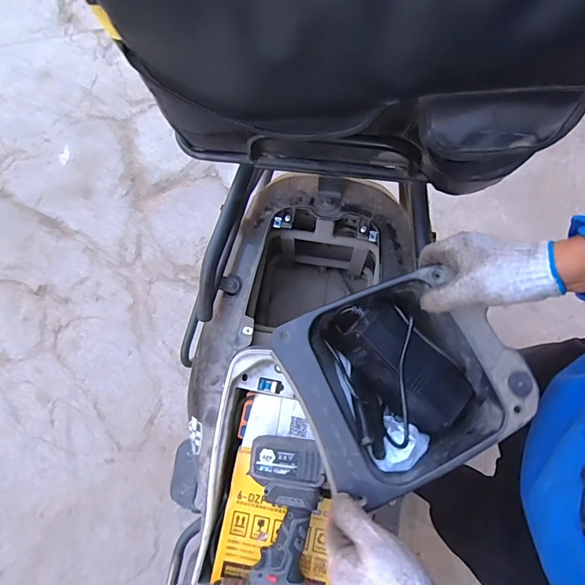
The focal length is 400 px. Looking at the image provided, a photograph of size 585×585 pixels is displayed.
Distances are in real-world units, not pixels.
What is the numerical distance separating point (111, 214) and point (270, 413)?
1131mm

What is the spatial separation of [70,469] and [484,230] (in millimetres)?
1574

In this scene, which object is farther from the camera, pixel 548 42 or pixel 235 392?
pixel 235 392

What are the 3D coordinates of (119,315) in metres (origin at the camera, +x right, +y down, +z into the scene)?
(-0.591, 0.077, 1.356)

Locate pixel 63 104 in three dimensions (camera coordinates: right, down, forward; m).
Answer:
(-0.899, -0.738, 1.558)

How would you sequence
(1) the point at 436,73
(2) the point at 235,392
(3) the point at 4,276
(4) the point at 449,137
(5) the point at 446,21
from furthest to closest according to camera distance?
(3) the point at 4,276, (2) the point at 235,392, (4) the point at 449,137, (1) the point at 436,73, (5) the point at 446,21

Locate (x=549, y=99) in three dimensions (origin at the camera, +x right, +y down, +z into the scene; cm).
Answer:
(24.3, -18.3, 37.5)

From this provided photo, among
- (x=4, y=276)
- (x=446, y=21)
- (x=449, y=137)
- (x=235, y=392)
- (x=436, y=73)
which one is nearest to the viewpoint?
(x=446, y=21)

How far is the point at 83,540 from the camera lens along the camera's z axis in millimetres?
1188

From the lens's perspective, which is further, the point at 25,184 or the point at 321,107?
the point at 25,184

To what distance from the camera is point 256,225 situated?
68.8 centimetres

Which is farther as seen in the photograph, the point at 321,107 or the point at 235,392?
the point at 235,392

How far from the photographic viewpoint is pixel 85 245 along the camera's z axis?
4.672ft

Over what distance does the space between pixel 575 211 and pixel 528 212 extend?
6.79 inches

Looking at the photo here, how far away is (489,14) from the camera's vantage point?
29.7 cm

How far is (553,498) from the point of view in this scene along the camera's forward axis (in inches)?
15.24

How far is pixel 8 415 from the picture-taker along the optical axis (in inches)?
50.39

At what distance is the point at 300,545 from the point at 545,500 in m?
0.325

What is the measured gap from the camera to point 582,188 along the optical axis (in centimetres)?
138.9

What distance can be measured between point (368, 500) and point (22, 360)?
4.381 ft

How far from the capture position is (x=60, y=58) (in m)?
1.605

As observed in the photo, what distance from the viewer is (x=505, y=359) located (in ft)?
1.346

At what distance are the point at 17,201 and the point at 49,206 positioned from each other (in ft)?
0.393
